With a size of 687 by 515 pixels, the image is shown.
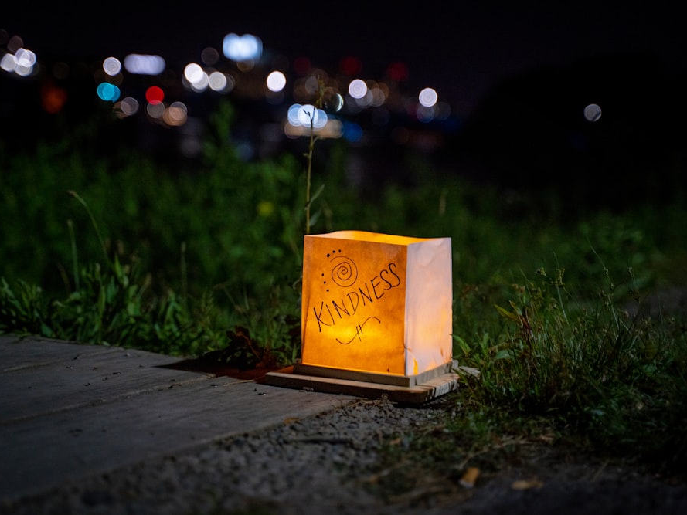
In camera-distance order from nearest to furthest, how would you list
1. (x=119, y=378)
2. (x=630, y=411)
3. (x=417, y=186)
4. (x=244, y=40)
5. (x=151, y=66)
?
(x=630, y=411) → (x=119, y=378) → (x=417, y=186) → (x=244, y=40) → (x=151, y=66)

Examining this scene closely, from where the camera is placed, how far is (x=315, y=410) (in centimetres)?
328

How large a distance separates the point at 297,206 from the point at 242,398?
2.81 m

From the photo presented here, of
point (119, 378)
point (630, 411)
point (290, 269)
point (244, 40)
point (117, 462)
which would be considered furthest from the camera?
point (244, 40)

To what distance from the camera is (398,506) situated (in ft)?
7.85

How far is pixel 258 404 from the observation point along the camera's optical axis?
3354 millimetres

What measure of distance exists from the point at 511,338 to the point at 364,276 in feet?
2.08

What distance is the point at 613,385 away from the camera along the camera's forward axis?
11.0 feet

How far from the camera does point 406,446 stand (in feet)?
9.47

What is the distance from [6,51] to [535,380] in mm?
12625

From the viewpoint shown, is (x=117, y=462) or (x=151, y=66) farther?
(x=151, y=66)

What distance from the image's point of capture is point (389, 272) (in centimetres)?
353

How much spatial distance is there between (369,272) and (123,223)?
4096mm

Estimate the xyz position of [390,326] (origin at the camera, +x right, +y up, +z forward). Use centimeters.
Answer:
(19, -27, 355)

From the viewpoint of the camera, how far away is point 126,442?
110 inches

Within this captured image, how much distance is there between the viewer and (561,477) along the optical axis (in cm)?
268

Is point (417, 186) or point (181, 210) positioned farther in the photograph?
point (417, 186)

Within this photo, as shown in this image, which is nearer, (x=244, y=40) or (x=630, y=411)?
(x=630, y=411)

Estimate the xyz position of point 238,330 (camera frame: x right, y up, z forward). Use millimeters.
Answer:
(-477, -333, 4092)

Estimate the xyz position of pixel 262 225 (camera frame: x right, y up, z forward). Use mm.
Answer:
(-602, 235, 6693)

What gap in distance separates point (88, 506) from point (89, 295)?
2.90 meters

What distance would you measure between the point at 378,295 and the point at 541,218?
30.4 feet

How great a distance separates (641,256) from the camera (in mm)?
7984
